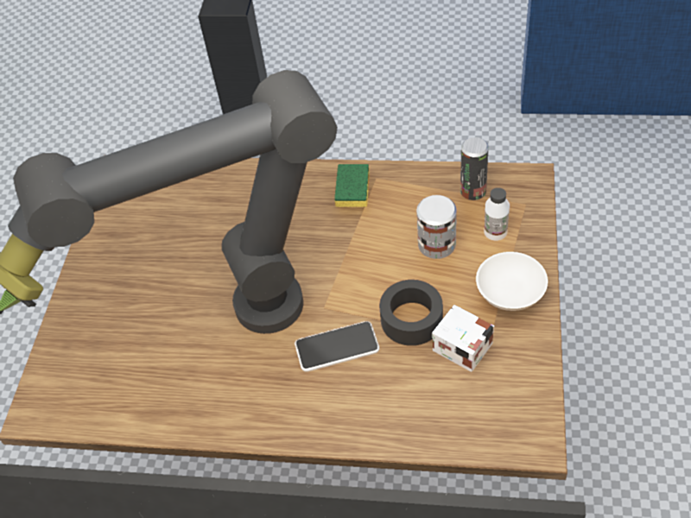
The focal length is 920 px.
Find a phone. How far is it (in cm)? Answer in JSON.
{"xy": [337, 346], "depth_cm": 166.7}
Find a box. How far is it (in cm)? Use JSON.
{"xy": [462, 337], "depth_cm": 159.5}
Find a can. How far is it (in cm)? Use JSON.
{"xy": [436, 226], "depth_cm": 170.1}
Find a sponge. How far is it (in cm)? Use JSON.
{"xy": [351, 186], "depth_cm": 188.7}
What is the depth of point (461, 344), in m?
1.587
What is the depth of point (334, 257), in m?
1.806
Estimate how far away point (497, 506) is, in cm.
134.9
